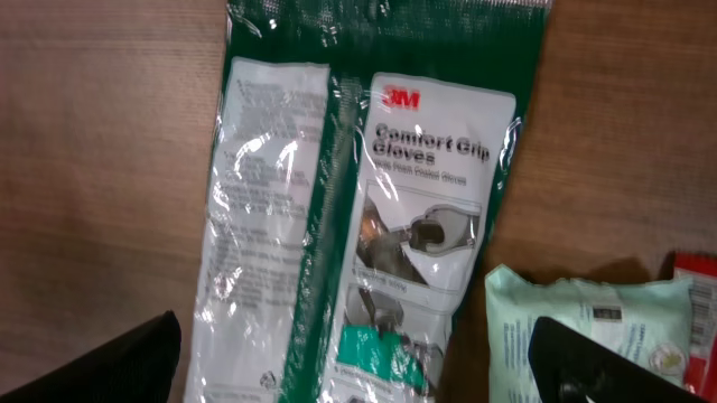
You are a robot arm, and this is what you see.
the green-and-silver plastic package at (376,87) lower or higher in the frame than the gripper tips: higher
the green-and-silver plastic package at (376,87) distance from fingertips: 0.110 m
